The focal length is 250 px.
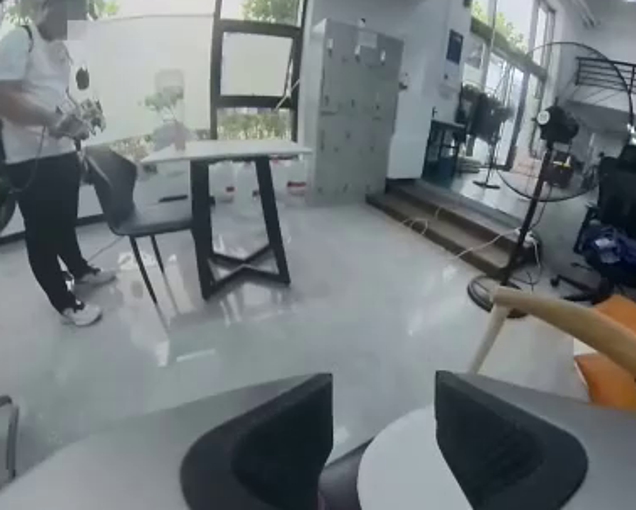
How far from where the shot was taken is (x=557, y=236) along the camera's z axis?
5.218ft

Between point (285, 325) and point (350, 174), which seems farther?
point (350, 174)

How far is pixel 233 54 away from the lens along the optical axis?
2459 mm

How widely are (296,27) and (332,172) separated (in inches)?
73.35

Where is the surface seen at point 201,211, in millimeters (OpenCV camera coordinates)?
(-601, -216, 1301)

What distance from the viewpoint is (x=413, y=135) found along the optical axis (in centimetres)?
288.4

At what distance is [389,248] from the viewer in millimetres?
2004

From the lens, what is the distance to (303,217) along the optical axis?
2558 mm

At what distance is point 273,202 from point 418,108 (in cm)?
250.2

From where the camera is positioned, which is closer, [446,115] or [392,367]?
[392,367]

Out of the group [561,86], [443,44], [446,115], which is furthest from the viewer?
[561,86]

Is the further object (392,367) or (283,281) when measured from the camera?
(283,281)

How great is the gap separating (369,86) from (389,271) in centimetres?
206.5

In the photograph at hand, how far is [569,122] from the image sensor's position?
75.6 cm

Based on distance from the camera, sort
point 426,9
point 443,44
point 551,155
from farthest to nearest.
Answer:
point 443,44
point 426,9
point 551,155

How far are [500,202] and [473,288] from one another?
1618mm

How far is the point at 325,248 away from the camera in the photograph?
200.9 cm

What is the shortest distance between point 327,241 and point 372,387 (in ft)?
4.39

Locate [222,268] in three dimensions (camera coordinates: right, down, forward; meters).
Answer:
(-0.632, 0.090, 1.725)

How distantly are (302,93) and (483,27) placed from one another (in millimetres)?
3859

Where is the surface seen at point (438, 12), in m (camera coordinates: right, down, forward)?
(1.496, -3.535, 2.521)

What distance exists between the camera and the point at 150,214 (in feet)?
4.47

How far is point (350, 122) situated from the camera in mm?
2558
